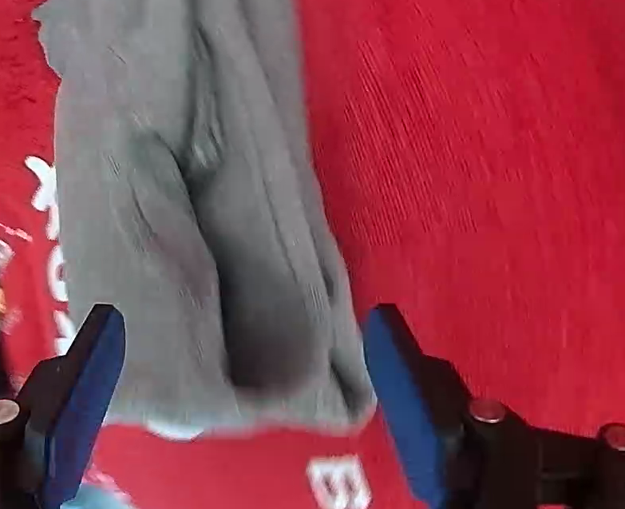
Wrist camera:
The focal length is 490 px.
Please determine how far apart the surface at (329, 340) and the surface at (285, 245) are. In inches, please.
Answer: 1.4 inches
Guess how far the surface at (596, 276) is from the lens. In inches, please.
Answer: 4.5 inches
Which is nearer to us in this shot, the surface at (476, 443) or the surface at (310, 280)?
Answer: the surface at (476, 443)
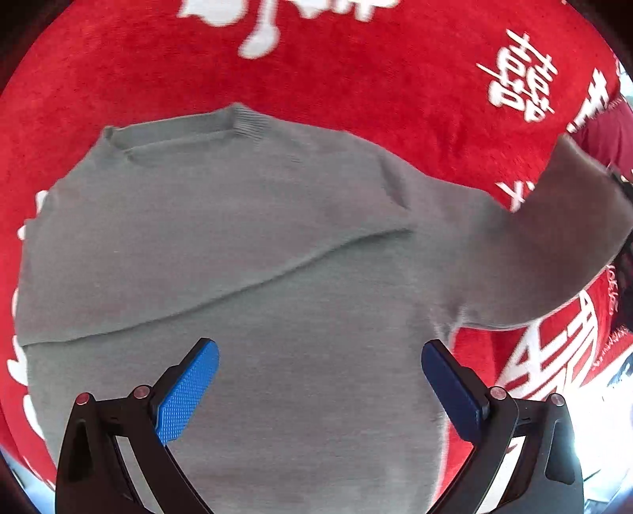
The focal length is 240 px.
Please determine how far apart the surface at (285, 159) and the surface at (168, 150) are. In inches, please.
Answer: 4.6 inches
Guess how far the surface at (168, 150) is from the lens. In inches, please.
Answer: 7.2 inches
Which is nearer to us in this shot, the surface at (453, 412) or the surface at (129, 390)?
Answer: the surface at (453, 412)
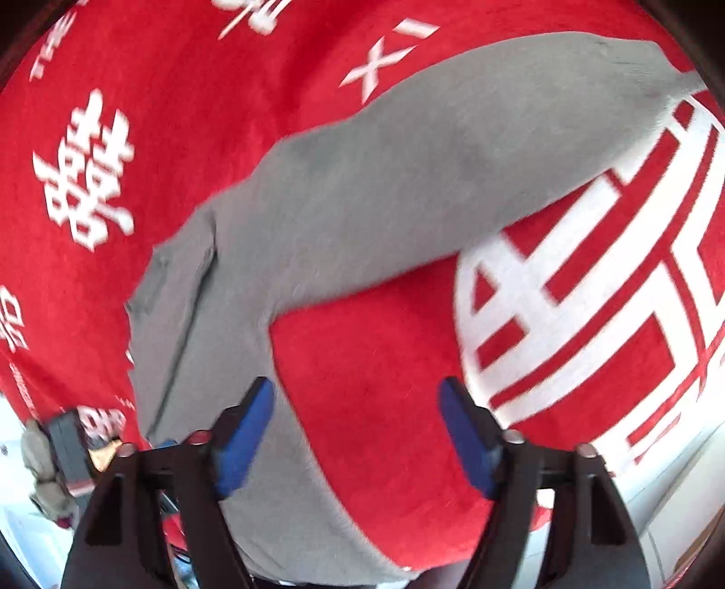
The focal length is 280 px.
Please determine how far apart the surface at (376, 392) and the surface at (561, 261) are. In inches, please.
Answer: 5.0 inches
Guess how far the surface at (488, 154) is from the lens. In inches, please.
Answer: 4.7 inches
Which is nearer to us in this shot, the surface at (561, 261) or the surface at (127, 248)?
Answer: the surface at (561, 261)
